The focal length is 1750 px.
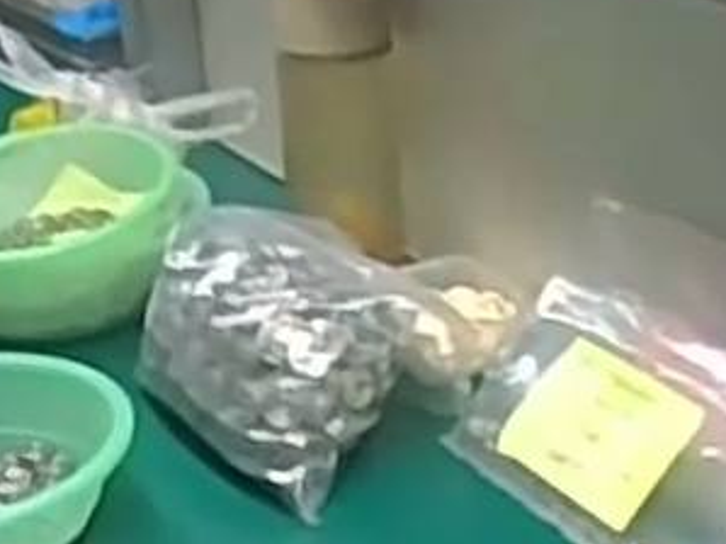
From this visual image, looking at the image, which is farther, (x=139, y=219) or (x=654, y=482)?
(x=139, y=219)

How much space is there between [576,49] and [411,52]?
137 mm

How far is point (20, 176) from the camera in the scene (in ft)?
3.594

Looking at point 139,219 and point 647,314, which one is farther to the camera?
point 139,219

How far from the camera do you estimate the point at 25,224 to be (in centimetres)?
108.5

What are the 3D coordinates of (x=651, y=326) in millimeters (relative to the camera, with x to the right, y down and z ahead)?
(135, 25, 836)

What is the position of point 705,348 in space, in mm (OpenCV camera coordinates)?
(155, 34, 809)

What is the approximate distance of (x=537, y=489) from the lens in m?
0.824

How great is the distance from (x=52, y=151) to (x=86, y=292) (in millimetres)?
130

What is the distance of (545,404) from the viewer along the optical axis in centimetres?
85.5

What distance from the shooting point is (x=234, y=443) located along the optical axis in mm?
848

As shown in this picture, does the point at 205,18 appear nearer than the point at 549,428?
No

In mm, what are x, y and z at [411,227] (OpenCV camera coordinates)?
(29, -27, 1064)

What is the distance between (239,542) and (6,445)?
0.140 m

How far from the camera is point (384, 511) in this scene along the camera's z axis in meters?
0.860

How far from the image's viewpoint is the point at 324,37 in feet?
3.290

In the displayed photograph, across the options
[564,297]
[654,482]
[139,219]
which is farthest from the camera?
[139,219]

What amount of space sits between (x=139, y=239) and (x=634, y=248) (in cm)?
30.4

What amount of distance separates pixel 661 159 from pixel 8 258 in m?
0.392

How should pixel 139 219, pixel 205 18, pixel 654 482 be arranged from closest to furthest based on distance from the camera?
pixel 654 482, pixel 139 219, pixel 205 18

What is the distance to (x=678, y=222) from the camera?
84.2 cm

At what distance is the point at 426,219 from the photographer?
1.061 meters

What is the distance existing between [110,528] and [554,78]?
13.23 inches
